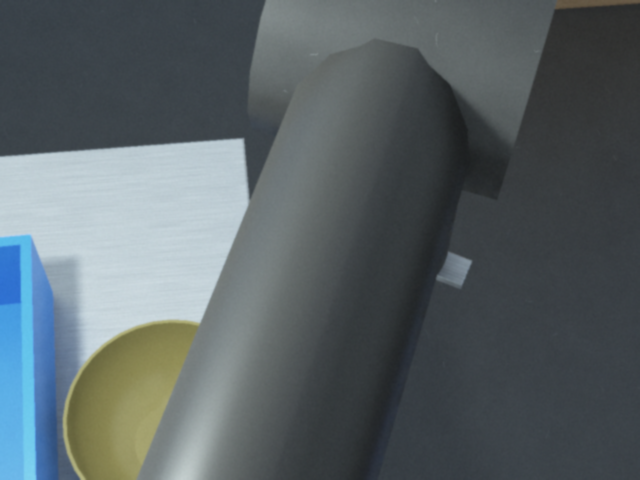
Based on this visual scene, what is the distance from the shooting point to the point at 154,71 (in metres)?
2.380

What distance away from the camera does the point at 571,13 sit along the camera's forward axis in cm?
246.7

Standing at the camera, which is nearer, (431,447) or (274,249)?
(274,249)

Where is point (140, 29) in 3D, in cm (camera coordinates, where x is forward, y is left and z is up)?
(242.3, 34.3, 40.2)

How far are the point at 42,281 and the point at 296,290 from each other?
0.762 m

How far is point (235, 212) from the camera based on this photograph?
1249 millimetres

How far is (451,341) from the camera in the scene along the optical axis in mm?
2144

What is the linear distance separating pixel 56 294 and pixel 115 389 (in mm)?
126

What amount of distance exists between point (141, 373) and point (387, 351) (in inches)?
29.53

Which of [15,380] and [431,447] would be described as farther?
[431,447]

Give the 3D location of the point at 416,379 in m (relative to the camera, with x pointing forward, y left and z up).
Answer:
(2.111, -0.161, -0.232)

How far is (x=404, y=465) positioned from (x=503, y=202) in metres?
0.524

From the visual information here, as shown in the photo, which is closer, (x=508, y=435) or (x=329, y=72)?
(x=329, y=72)

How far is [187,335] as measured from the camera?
1130 mm

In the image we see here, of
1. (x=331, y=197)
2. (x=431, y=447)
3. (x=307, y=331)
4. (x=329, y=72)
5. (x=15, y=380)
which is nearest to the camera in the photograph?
(x=307, y=331)

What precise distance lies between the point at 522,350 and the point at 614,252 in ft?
0.844

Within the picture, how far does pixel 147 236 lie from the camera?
1.235 m

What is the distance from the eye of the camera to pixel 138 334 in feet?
3.674

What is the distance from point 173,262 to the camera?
1223 millimetres

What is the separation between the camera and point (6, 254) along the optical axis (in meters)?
1.104

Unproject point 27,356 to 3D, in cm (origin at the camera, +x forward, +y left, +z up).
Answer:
(104.4, 24.1, -9.6)

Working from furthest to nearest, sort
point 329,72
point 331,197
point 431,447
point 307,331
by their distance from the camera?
point 431,447, point 329,72, point 331,197, point 307,331

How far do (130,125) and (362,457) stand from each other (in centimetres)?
197.3
